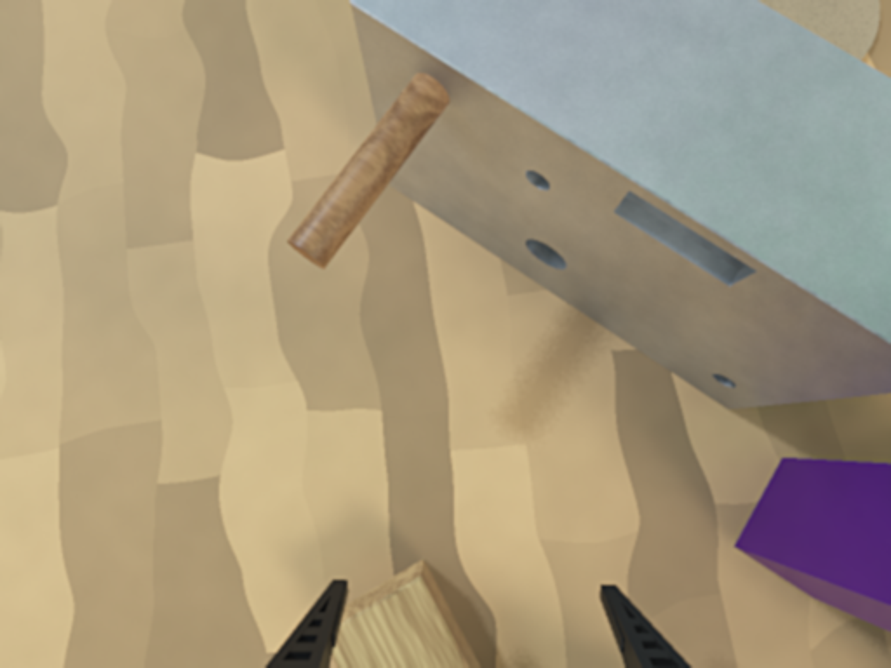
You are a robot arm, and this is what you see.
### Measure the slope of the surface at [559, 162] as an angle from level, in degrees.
90

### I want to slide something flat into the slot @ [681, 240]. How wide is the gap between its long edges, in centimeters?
1.5

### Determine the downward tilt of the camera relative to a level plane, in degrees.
80

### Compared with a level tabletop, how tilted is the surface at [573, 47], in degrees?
0

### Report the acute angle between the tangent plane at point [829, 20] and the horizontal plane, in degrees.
0

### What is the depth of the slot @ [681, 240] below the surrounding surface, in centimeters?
0.6

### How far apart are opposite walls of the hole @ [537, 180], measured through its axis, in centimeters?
0.9

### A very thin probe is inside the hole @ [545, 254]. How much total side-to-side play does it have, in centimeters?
1.9

